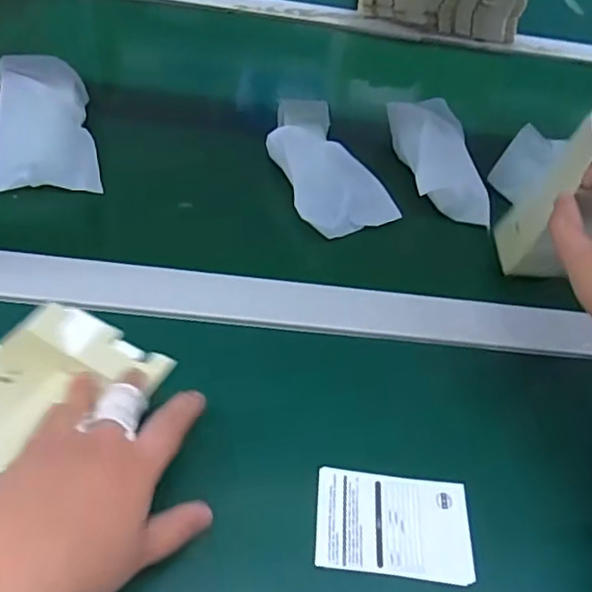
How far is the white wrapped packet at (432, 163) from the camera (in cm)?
53.4
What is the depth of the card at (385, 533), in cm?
34.8
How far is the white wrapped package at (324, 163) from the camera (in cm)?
51.5
